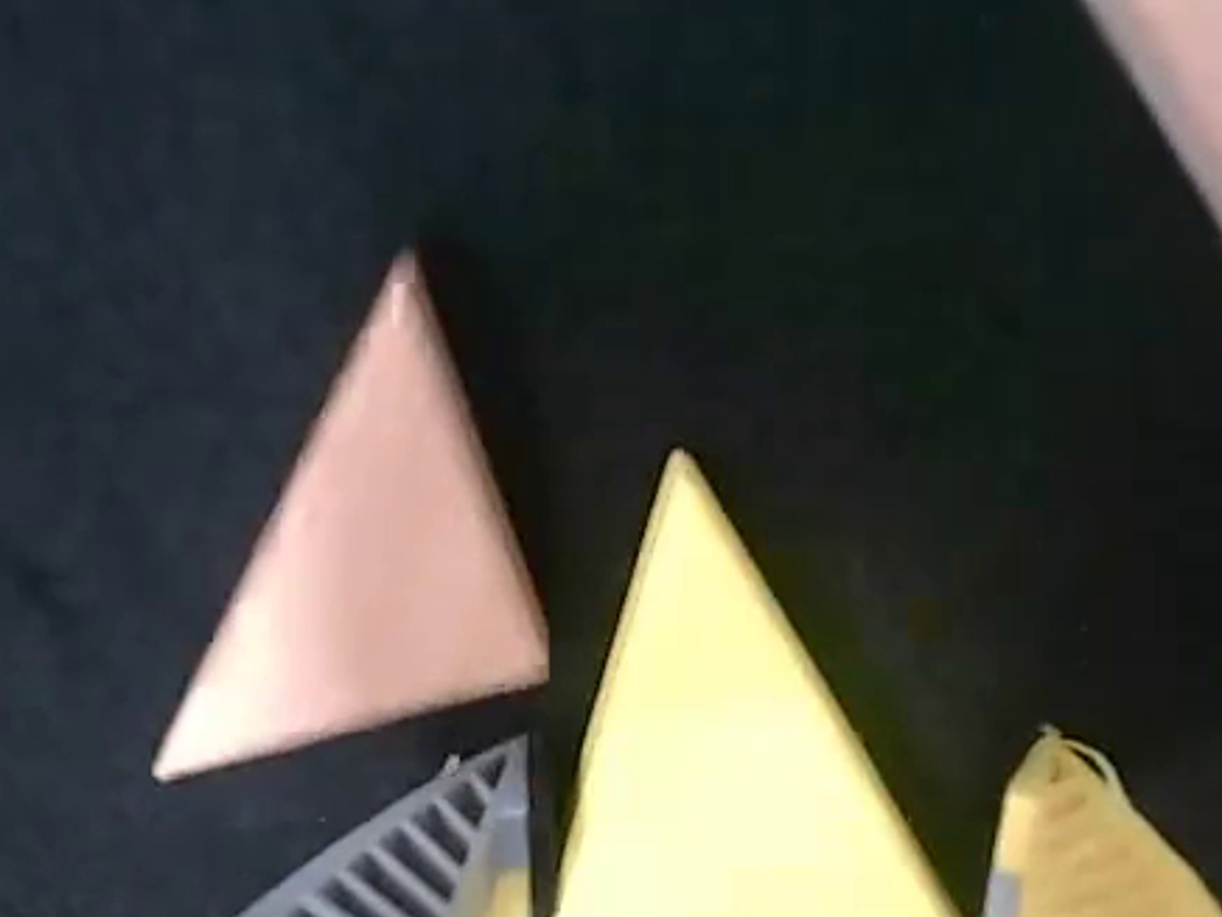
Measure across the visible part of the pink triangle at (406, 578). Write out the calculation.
Physical span ≈ 2.3 cm
Edges: (274, 514), (544, 645)
Span in the image = √((544 − 274)² + (645 − 514)²) = 300 px
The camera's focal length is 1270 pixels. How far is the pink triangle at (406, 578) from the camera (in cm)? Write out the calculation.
Distance = focal length × physical span ÷ span in the image = 1270 × 2.3 ÷ 300 = 9.7 cm
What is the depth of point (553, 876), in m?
0.113
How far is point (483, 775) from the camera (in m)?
0.108
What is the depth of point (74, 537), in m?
0.100
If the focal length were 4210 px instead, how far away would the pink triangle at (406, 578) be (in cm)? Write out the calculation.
Distance = focal length × physical span ÷ span in the image = 4210 × 2.3 ÷ 300 = 32.3 cm
